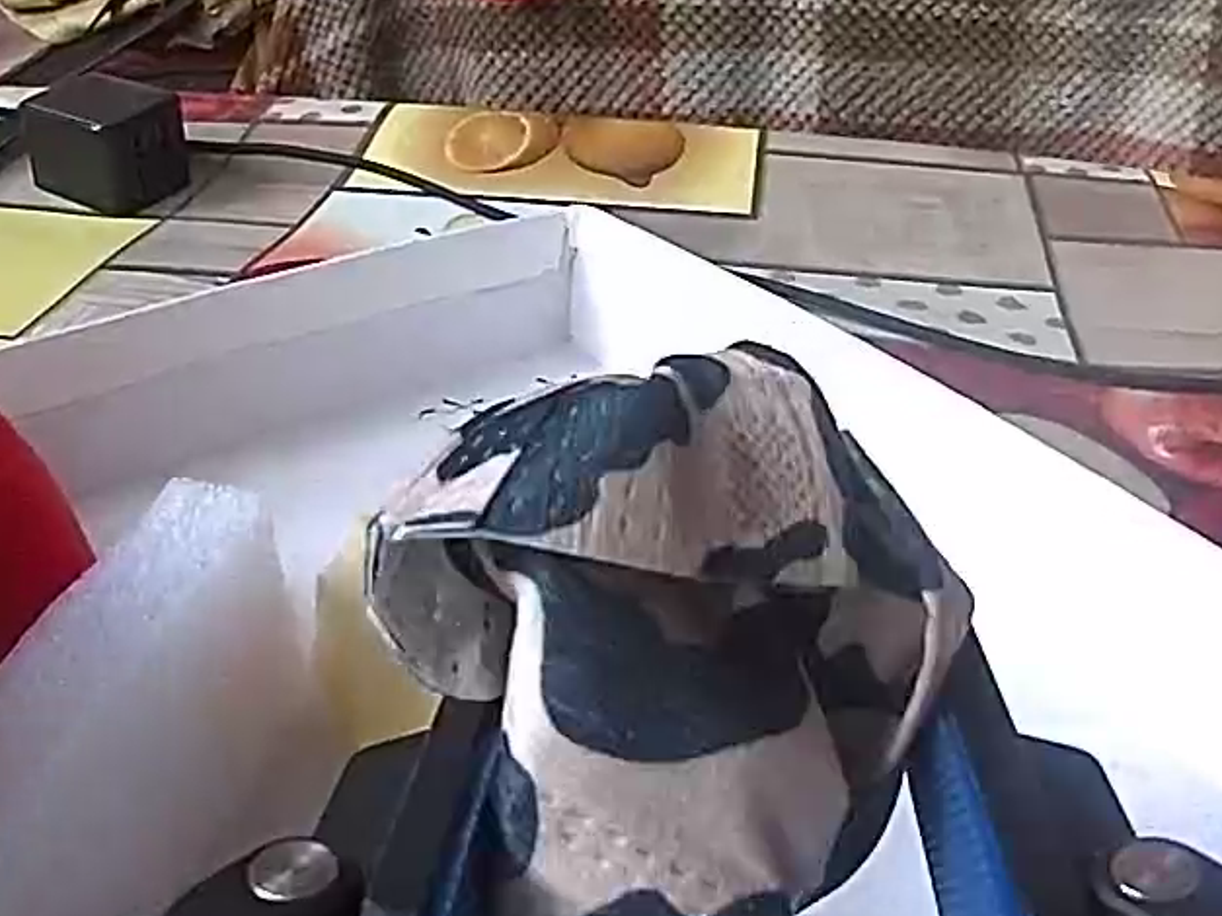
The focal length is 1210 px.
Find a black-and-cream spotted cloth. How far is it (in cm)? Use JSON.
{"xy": [706, 616], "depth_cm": 9.1}
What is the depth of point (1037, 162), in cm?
46.9
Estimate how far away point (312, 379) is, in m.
0.272
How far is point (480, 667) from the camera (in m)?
0.103
